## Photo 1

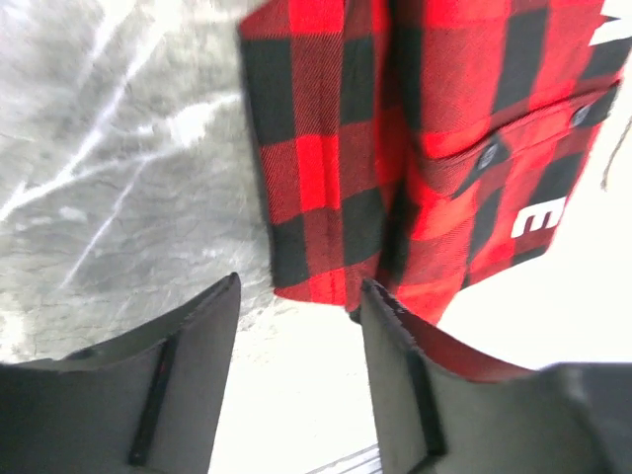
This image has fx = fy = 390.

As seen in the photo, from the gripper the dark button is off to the right.
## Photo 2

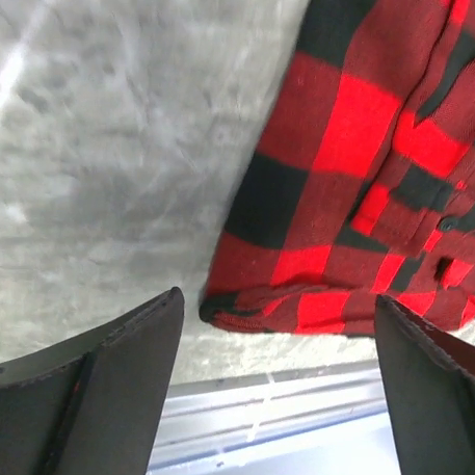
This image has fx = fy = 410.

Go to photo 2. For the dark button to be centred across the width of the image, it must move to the left.
